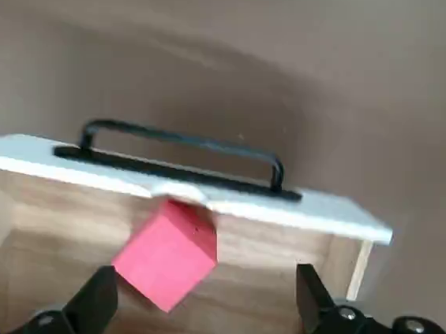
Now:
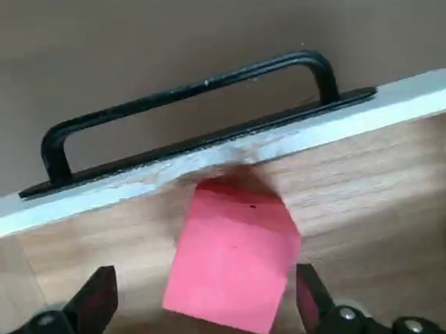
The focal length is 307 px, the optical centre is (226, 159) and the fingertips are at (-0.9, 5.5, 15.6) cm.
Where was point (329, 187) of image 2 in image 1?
[250, 239]
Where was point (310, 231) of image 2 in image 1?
[224, 261]
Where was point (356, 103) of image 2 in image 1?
[289, 201]
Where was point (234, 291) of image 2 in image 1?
[163, 278]
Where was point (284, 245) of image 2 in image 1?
[204, 262]
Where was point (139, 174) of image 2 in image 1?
[142, 180]
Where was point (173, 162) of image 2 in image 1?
[165, 182]
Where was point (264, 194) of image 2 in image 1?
[207, 224]
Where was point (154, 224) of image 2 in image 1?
[125, 208]
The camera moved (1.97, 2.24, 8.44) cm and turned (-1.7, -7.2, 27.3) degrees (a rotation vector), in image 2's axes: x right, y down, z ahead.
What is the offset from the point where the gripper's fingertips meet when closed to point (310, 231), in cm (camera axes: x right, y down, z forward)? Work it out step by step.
Match in image 1: (224, 261)
Lens distortion: small
Without the rotation = (224, 261) rotated by (1.7, 7.2, -27.3) degrees = (307, 233)
Shift in x = 307 − 310 = -3 px, too small to triangulate
Estimated depth ≈ 21.3 cm
Right of the camera = (x − centre x) × depth / focal length = (310 − 226) × 21.3 / 307 = 5.8 cm
Down from the camera = (y − centre y) × depth / focal length = (231 − 159) × 21.3 / 307 = 5.0 cm
From the fingertips = (right, down, depth) − fingertips = (5.8, 5.0, 21.3) − (-0.9, 5.5, 15.6) = (6.7, -0.5, 5.7) cm
Between the fingers? no
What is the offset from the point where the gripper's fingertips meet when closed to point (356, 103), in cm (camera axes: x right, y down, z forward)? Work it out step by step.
Match in image 1: (289, 201)
Lens distortion: small
Without the rotation = (289, 201) rotated by (1.7, 7.2, -27.3) degrees = (340, 150)
Shift in y = 150 − 103 = 47 px
Pixels from centre = 150 − 159 = -9 px
Depth = (focal length × move down − pixels from centre × move ahead) / shift = (307 × 2.24 − (-9) × 8.44) / 47 = (687.68 − (-75.96)) / 47 = 763.64 / 47 = 16.2 cm
Right of the camera = (x − centre x) × depth / focal length = (356 − 226) × 16.2 / 307 = 6.9 cm
Down from the camera = (y − centre y) × depth / focal length = (103 − 159) × 16.2 / 307 = -3.0 cm
From the fingertips = (right, down, depth) − fingertips = (6.9, -3.0, 16.2) − (-0.9, 5.5, 15.6) = (7.8, -8.5, 0.6) cm
Between the fingers? no
